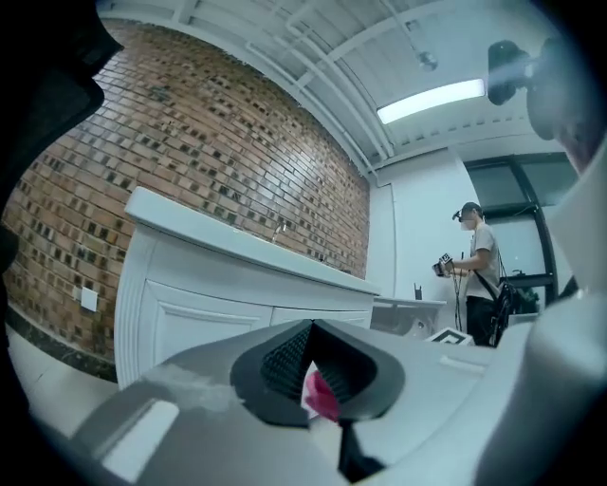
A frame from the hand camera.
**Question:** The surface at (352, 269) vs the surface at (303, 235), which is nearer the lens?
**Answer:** the surface at (303, 235)

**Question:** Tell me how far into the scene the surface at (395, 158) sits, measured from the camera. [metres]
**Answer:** 1.81 metres

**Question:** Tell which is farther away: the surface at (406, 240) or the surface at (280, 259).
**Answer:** the surface at (406, 240)

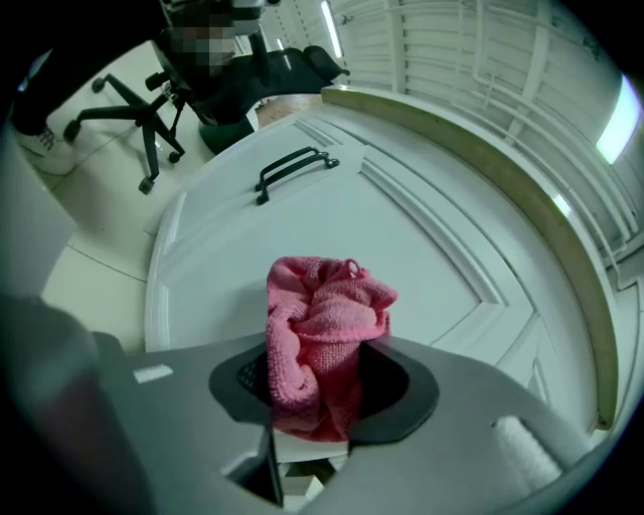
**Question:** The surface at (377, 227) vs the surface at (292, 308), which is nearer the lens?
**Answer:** the surface at (292, 308)

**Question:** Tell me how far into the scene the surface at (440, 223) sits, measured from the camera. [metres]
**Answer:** 0.12 metres

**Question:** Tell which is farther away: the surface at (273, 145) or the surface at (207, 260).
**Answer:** the surface at (273, 145)

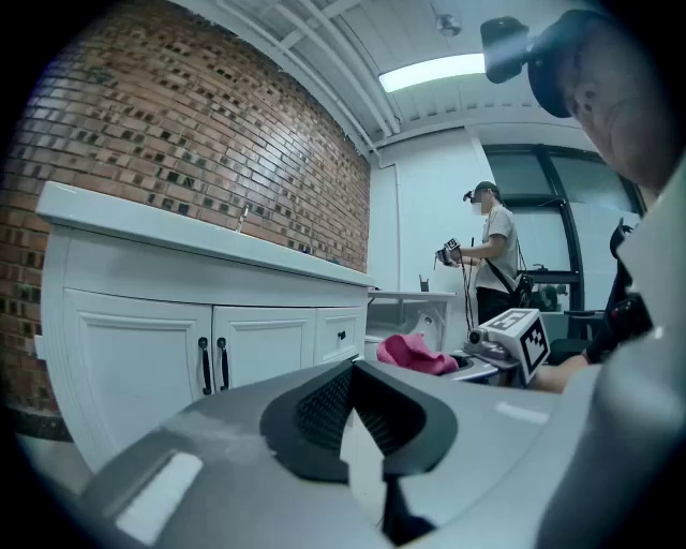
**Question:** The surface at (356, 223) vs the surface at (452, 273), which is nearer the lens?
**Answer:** the surface at (452, 273)

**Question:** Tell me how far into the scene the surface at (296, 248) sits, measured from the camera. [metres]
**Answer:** 1.01 metres

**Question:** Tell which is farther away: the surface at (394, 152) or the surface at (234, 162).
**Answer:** the surface at (394, 152)

